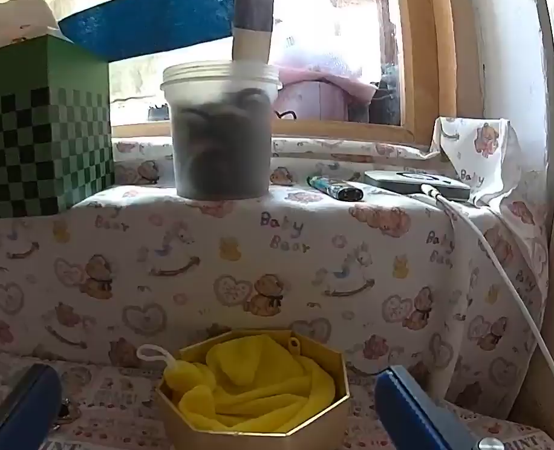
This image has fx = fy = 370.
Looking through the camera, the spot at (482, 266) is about 281 millimeters away.
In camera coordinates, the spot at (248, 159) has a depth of 279 millimeters.
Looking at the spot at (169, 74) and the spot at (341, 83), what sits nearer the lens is the spot at (169, 74).
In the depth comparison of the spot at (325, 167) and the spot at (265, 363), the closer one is the spot at (265, 363).
